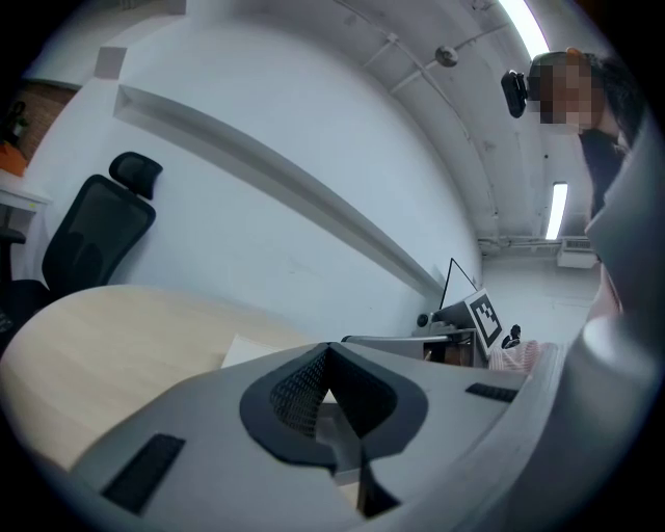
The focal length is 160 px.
Question: How far does the camera sit from the box at 253,350?
Answer: approximately 0.262m

Question: Between the spot at pixel 222,348 and the spot at pixel 432,240, which is nearer the lens?
Answer: the spot at pixel 222,348

Question: Between the spot at pixel 386,270 and the spot at pixel 284,194, which is further from where the shot was taken?
Answer: the spot at pixel 386,270

